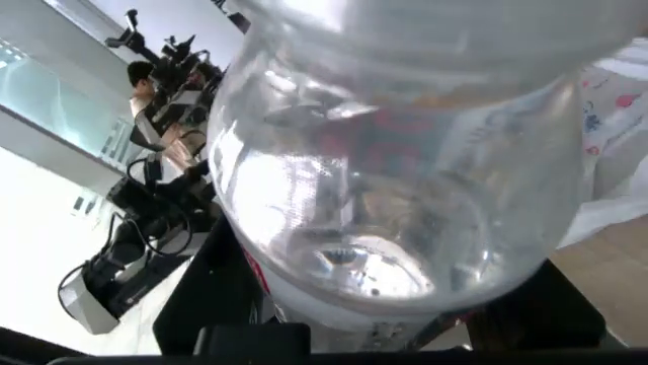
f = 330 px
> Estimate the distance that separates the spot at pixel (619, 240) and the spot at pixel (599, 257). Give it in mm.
31 mm.
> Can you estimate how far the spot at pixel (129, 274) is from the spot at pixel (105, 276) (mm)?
50 mm.
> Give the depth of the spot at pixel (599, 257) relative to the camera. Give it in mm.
454 mm.
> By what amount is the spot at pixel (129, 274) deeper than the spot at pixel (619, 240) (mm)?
319 mm.
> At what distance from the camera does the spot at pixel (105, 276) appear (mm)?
758 mm.
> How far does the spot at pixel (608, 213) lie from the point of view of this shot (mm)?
450 mm.
